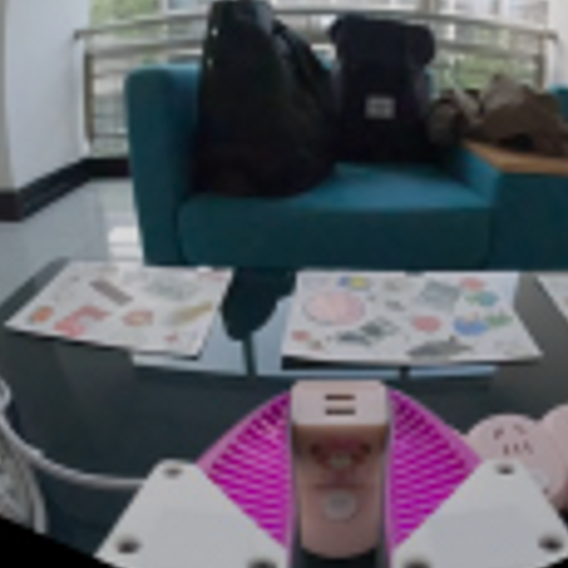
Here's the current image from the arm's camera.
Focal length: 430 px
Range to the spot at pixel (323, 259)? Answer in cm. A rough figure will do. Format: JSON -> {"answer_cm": 77}
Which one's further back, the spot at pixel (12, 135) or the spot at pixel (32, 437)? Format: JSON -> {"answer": "spot at pixel (12, 135)"}
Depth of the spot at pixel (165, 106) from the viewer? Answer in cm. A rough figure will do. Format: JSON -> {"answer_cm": 72}
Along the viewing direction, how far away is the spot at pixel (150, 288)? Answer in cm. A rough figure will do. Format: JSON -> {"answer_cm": 43}
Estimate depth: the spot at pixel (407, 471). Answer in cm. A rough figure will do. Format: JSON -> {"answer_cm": 10}
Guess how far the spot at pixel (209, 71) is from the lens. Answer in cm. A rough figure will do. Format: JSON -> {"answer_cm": 69}
